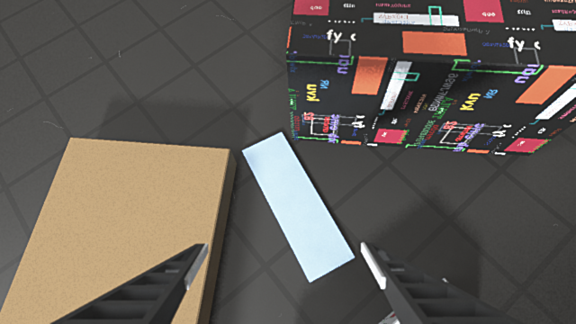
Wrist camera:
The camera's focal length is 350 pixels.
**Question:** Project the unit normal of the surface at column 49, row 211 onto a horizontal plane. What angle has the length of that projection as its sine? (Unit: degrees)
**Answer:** 0

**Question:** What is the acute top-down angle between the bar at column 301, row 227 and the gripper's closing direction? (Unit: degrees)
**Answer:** 63

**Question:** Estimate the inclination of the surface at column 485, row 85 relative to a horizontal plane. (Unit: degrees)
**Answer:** 90

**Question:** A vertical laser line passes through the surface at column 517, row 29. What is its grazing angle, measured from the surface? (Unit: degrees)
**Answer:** 90

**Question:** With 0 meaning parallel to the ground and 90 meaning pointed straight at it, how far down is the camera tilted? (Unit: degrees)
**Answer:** 66

